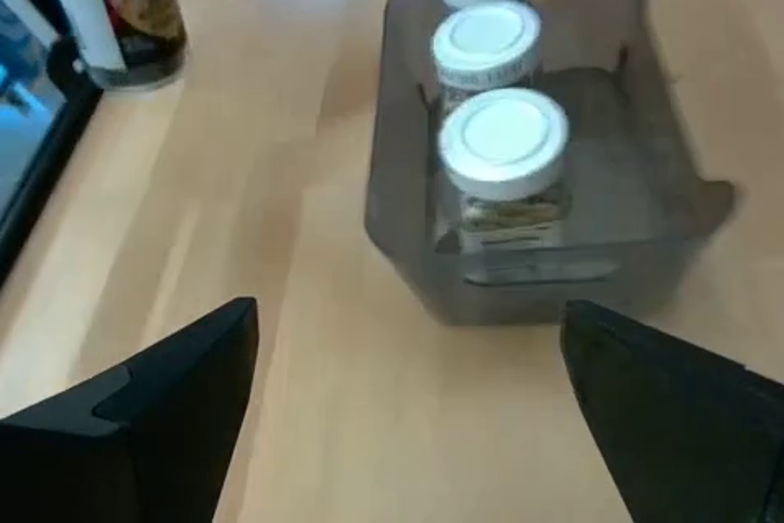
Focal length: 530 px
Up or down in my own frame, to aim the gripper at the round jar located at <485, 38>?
In the tool frame, the vertical direction toward the round jar located at <485, 38> is up.
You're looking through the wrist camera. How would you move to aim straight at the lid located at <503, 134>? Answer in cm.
You point straight at the lid located at <503, 134> after moving 4.6cm right and 2.3cm up.
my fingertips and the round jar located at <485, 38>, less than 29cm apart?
Yes.
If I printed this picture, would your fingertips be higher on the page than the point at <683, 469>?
Yes.
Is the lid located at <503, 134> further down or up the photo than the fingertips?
In the photo, the lid located at <503, 134> appears further up.
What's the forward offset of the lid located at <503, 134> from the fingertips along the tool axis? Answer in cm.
Moving straight along its axis, the tool tip reaches the level of the lid located at <503, 134> after 9.7cm.
